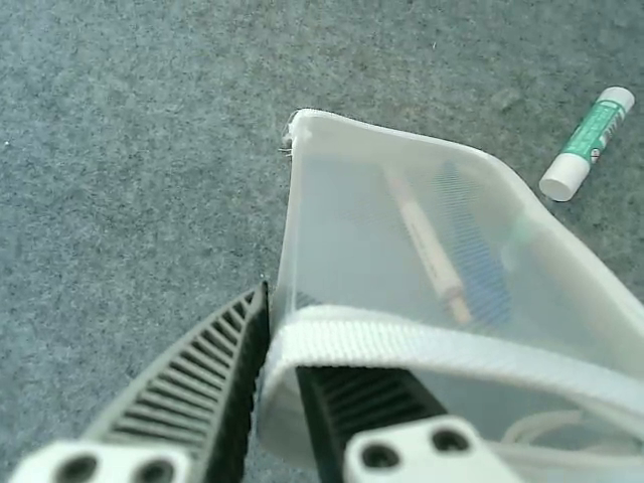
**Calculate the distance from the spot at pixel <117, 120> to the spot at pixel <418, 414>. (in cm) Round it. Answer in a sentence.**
The actual distance between the spot at pixel <117, 120> and the spot at pixel <418, 414> is close to 24cm.

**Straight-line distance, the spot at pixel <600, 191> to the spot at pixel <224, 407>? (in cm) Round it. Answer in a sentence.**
distance from the spot at pixel <600, 191> to the spot at pixel <224, 407> is roughly 24cm

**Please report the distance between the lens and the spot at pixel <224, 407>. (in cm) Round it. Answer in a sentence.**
Measured from the camera, the spot at pixel <224, 407> is 9cm away.

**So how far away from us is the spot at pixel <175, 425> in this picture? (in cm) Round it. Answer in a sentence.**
Measured from the camera, the spot at pixel <175, 425> is 8cm away.

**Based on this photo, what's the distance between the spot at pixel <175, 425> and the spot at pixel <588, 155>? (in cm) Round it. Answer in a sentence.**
Going straight from the spot at pixel <175, 425> to the spot at pixel <588, 155> covers 25cm.

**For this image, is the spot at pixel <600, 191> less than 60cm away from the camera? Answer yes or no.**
Yes

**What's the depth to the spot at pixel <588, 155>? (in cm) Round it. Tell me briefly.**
The spot at pixel <588, 155> sits 24cm from the camera.

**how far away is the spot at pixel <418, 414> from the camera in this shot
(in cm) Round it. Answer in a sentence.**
The spot at pixel <418, 414> has a depth from the camera of 8cm.

